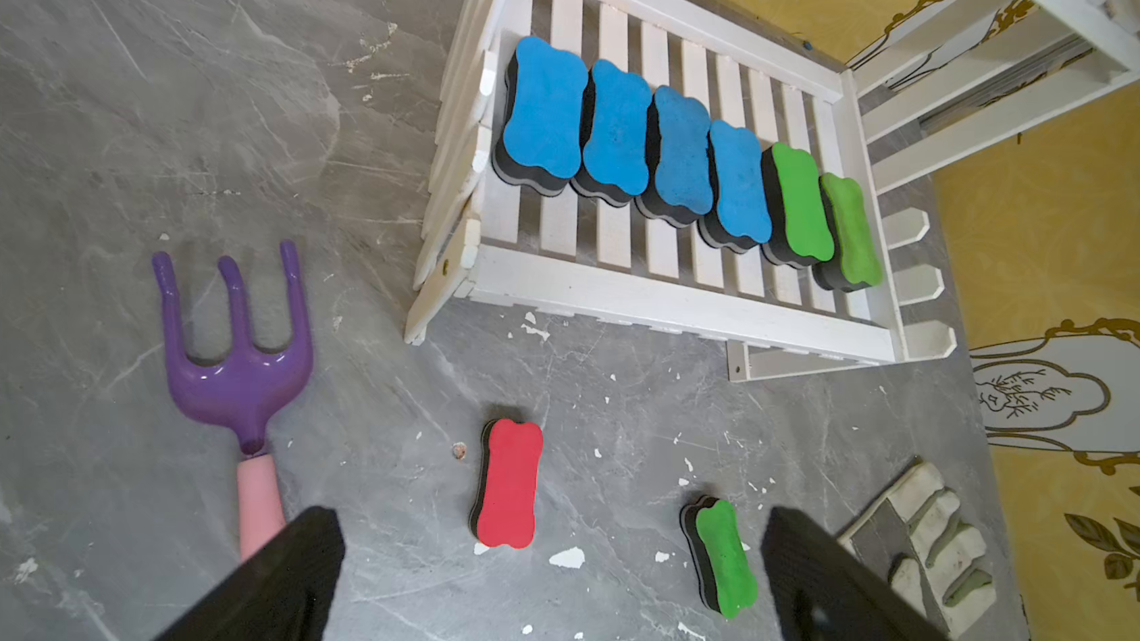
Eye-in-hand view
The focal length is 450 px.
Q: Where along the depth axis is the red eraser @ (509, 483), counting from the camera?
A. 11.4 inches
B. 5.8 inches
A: A
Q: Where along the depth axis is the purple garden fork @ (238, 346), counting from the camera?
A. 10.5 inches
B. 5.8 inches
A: A
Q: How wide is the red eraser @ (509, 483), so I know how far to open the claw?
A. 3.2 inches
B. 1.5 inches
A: B
